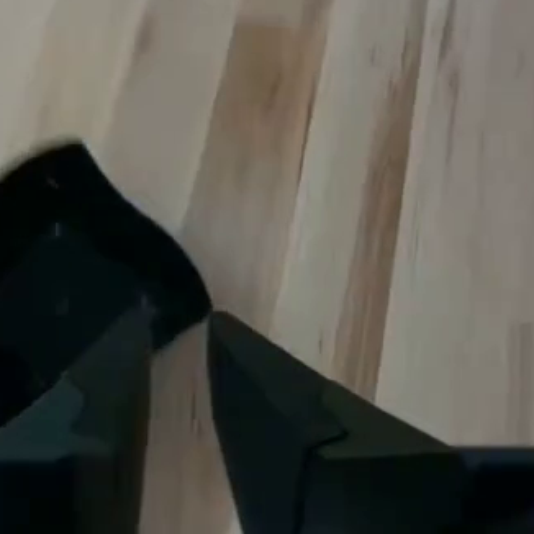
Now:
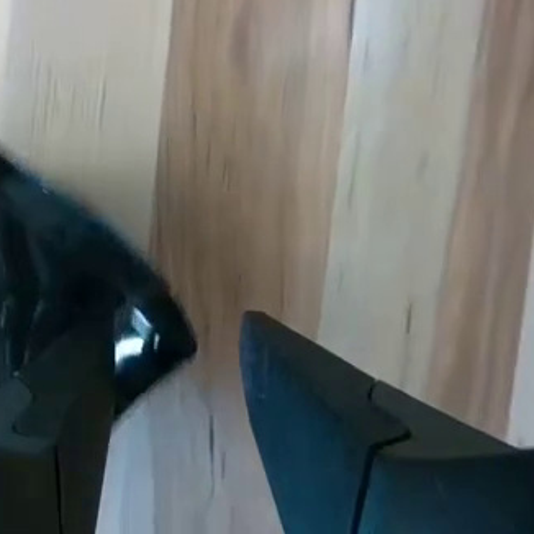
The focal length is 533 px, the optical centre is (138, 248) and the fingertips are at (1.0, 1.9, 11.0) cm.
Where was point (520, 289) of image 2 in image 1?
[381, 335]
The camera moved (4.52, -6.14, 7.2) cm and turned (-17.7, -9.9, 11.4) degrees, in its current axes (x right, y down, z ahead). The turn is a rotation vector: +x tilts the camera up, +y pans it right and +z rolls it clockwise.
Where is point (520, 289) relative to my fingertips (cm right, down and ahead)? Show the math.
Same point in image 1: (381, 335)
Lens distortion: small
Corrected for the turn = (381, 335) rotated by (17.7, 9.9, -11.4) degrees = (504, 104)
Parallax in y = 104 - 289 = -185 px
Pixels from centre = 104 - 248 = -144 px
Depth = (focal length * move down - pixels from centre * move ahead) / parallax = (533 * (-6.14) - (-144) * 7.2) / (-185) = (-3272.62 - (-1036.8)) / (-185) = -2235.82 / (-185) = 12.1 cm
Right of the camera = (x - centre x) * depth / focal length = (520 - 138) * 12.1 / 533 = 8.7 cm
Down from the camera = (y - centre y) * depth / focal length = (289 - 248) * 12.1 / 533 = 0.9 cm
From the fingertips = (right, down, depth) - fingertips = (8.7, 0.9, 12.1) - (1.0, 1.9, 11.0) = (7.7, -1.0, 1.1) cm
Is that point where the fingertips would close? no
